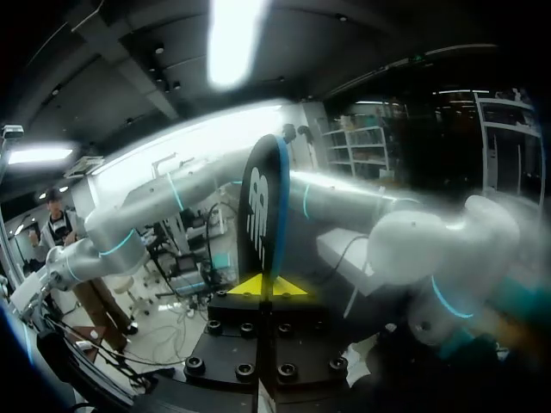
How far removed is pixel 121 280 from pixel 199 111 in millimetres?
4159

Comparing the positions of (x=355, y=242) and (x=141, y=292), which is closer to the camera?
(x=355, y=242)

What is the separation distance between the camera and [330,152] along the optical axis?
16.345 ft

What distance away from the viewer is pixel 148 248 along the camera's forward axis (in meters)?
1.63

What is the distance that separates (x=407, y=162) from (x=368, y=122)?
1.20m

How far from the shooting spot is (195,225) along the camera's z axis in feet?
10.73

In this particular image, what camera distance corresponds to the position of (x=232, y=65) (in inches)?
60.95

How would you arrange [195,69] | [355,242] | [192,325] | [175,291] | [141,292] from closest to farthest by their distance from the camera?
[355,242] → [192,325] → [175,291] → [141,292] → [195,69]

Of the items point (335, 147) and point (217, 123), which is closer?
point (217, 123)

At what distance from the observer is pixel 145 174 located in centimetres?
379.4

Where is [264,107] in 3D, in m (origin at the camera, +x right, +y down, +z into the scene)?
(-0.138, -2.725, 4.349)

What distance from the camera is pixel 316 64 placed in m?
3.22

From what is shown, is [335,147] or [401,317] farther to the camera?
[335,147]

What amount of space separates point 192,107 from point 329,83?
363.7cm

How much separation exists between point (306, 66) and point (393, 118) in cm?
235.3

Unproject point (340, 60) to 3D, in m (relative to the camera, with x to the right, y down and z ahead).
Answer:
(1.536, -3.219, 2.749)

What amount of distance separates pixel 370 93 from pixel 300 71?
6.061 feet

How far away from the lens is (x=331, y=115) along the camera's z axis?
4.72 metres

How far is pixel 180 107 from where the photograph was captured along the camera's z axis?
377.4 cm

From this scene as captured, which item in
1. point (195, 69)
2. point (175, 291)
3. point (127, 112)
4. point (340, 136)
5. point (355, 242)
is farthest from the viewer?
point (340, 136)

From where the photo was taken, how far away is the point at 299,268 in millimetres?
829

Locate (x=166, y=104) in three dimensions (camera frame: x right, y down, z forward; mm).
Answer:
(-2205, -2224, 2959)

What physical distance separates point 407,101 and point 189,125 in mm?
5072
